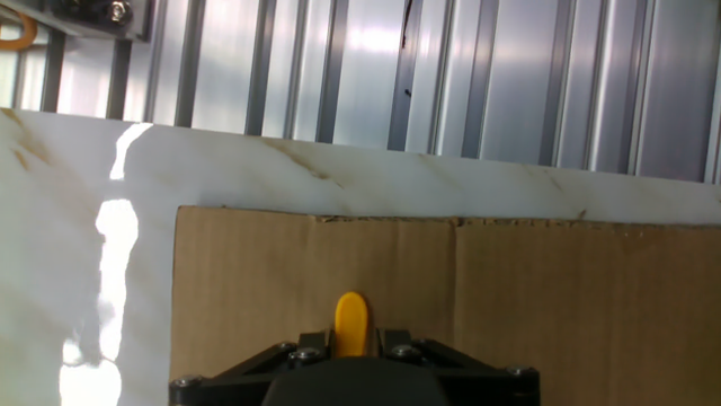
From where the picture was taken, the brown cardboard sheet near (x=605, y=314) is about 0.258 meters away.
